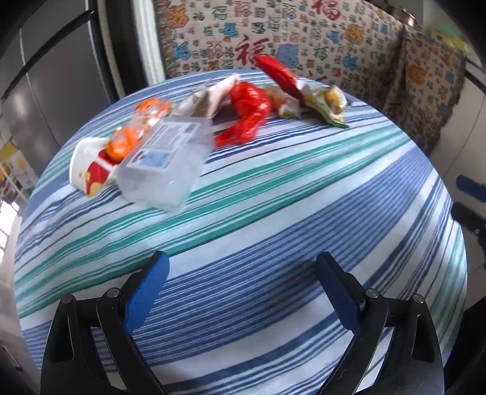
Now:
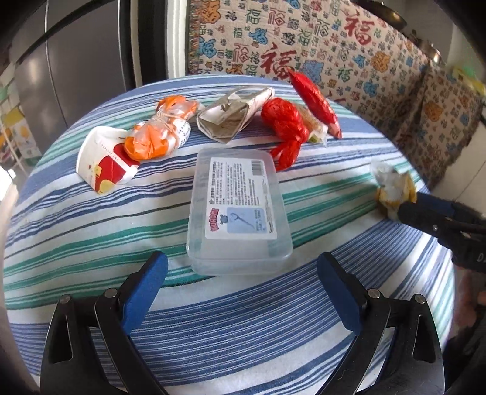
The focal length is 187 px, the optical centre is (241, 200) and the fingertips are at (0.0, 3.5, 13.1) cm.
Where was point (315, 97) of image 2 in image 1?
[283, 75]
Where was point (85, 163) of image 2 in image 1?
[76, 172]
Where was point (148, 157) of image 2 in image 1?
[127, 155]
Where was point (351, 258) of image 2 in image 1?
[336, 220]
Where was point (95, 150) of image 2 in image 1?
[83, 159]
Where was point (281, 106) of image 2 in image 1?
[239, 87]
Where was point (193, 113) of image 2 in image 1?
[167, 112]
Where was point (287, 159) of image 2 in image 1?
[240, 133]
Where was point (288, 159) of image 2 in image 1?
[241, 133]
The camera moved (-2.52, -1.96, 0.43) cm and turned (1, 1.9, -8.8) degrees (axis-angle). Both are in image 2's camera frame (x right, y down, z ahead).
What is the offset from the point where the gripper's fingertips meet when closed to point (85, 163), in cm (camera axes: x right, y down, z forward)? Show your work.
In image 1: (76, 172)
Lens distortion: too large to triangulate
Estimated depth ≈ 13.6 cm
Right of the camera ≈ -15.6 cm
Down from the camera ≈ -3.7 cm
Offset = (right, down, depth) - fingertips = (-15.6, -3.7, 13.6) - (0.0, 3.5, 13.1) = (-15.6, -7.2, 0.5) cm
If I closed now, would that point be between the fingertips? no
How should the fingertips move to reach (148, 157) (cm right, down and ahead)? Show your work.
In image 1: (127, 155)
Lens distortion: too large to triangulate
Estimated depth ≈ 14.0 cm
Right of the camera ≈ -7.8 cm
Down from the camera ≈ -3.6 cm
Offset = (right, down, depth) - fingertips = (-7.8, -3.6, 14.0) - (0.0, 3.5, 13.1) = (-7.8, -7.1, 0.9) cm
If I closed now, would that point be between the fingertips? no
